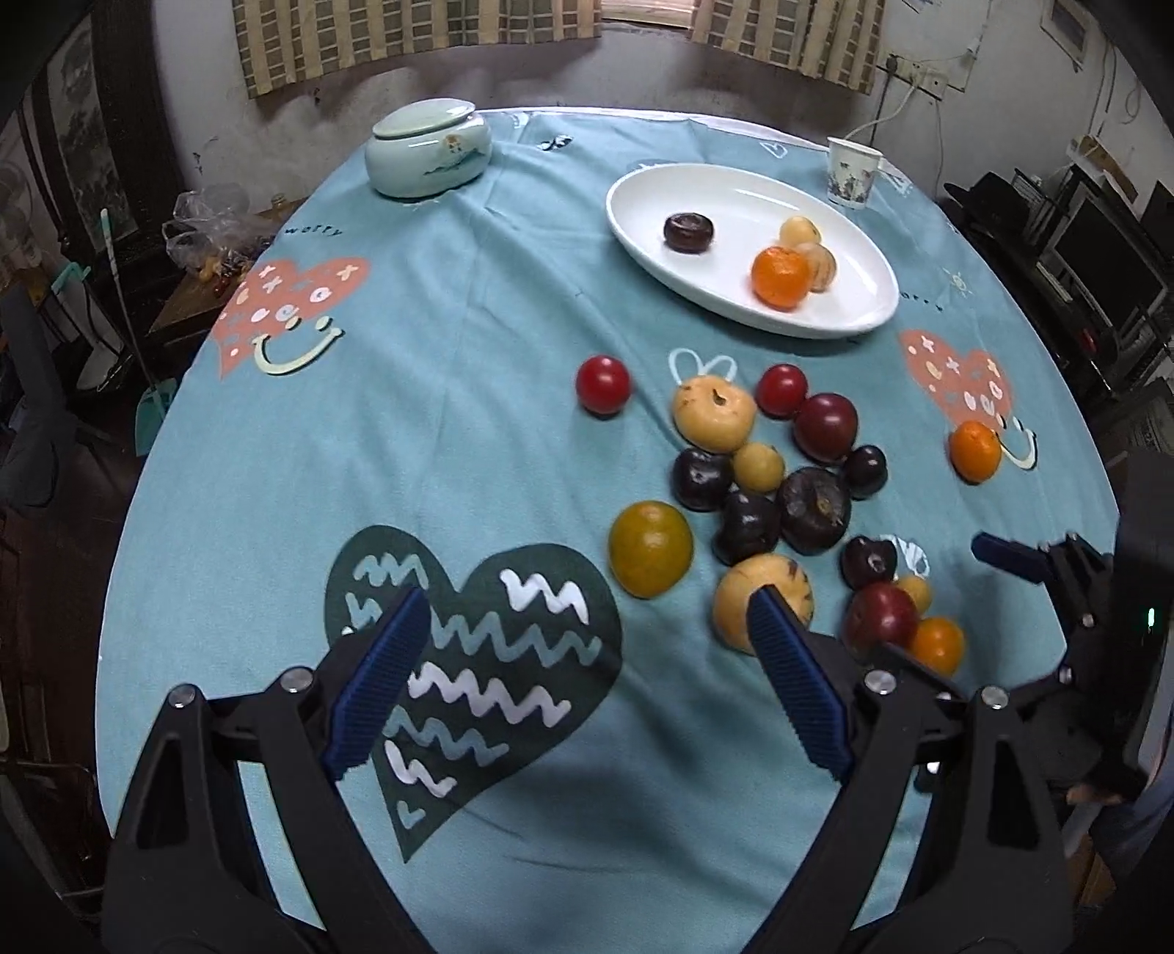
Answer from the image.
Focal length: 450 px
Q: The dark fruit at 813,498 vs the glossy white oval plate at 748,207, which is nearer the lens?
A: The dark fruit
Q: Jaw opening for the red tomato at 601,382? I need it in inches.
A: Roughly 1.1 in
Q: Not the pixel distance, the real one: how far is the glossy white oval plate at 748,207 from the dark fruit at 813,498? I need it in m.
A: Roughly 0.320 m
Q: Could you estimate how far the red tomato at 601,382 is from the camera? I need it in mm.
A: Roughly 233 mm
